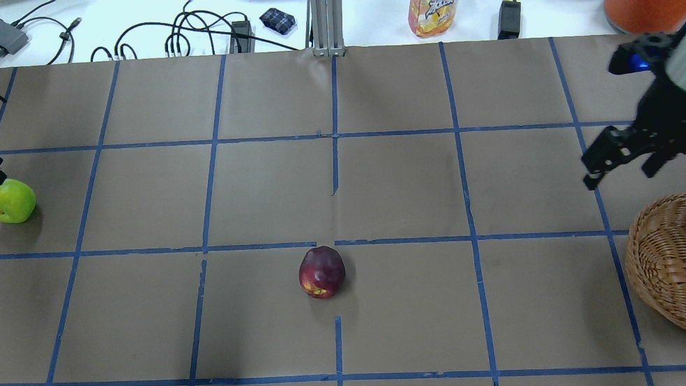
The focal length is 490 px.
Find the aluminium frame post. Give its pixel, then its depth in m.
(325, 16), 0.974 m
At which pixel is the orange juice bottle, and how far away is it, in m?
(426, 18), 1.147 m
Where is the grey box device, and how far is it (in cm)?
(11, 38), 122.7 cm
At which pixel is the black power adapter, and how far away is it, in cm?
(247, 45), 116.0 cm
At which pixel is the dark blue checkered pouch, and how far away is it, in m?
(281, 22), 1.210 m
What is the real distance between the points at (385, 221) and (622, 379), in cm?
45.7
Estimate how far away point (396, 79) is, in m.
1.036
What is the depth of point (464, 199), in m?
0.907
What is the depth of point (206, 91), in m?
1.047
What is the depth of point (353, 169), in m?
0.945
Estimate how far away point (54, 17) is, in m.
1.296
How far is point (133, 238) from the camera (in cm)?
91.0
